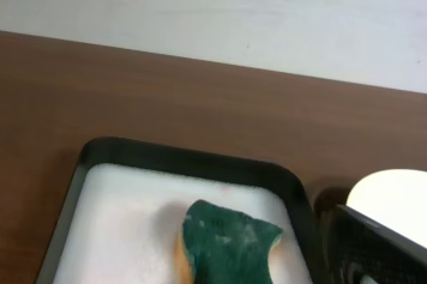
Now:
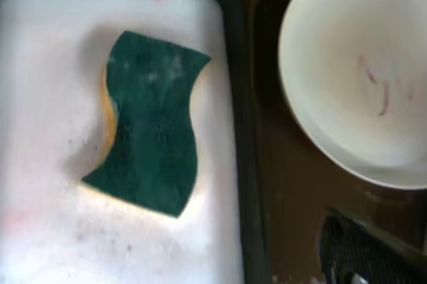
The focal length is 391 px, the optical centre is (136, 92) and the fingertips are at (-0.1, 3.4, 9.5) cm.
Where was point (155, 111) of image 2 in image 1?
[233, 271]
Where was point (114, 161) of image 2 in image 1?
out of view
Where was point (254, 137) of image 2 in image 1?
out of view
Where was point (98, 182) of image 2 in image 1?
out of view
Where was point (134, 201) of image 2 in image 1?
out of view
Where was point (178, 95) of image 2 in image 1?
[254, 258]
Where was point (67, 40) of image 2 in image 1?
[143, 210]
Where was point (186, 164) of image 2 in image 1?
out of view
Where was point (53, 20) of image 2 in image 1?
[132, 194]
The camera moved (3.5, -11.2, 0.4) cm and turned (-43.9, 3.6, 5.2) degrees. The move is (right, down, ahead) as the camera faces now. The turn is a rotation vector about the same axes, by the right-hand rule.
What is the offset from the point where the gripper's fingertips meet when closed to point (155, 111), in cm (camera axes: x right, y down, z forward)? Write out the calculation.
In image 1: (233, 271)
Lens distortion: small
Without the rotation = (233, 271) rotated by (43.9, -3.6, -5.2) degrees = (205, -53)
Parallax in y = -53 - 111 = -164 px
Pixels from centre = -53 - 92 = -145 px
Depth = (focal length · move down - pixels from centre · move ahead) / parallax = (391 · (-11.2) - (-145) · 0.4) / (-164) = (-4379.2 - (-58)) / (-164) = -4321.2 / (-164) = 26.3 cm
Right of the camera = (x - centre x) · depth / focal length = (155 - 136) · 26.3 / 391 = 1.3 cm
Down from the camera = (y - centre y) · depth / focal length = (111 - 92) · 26.3 / 391 = 1.3 cm
From the fingertips = (right, down, depth) - fingertips = (1.3, 1.3, 26.3) - (-0.1, 3.4, 9.5) = (1.4, -2.1, 16.8) cm
Between the fingers? no
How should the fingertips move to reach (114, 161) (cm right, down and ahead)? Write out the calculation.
In image 1: out of view, so can't triangulate
Estimated depth ≈ 25.1 cm
Right of the camera = (x - centre x) · depth / focal length = (114 - 136) · 25.1 / 391 = -1.4 cm
Down from the camera = (y - centre y) · depth / focal length = (161 - 92) · 25.1 / 391 = 4.4 cm
From the fingertips = (right, down, depth) - fingertips = (-1.4, 4.4, 25.1) - (-0.1, 3.4, 9.5) = (-1.3, 1.0, 15.6) cm
Between the fingers? no
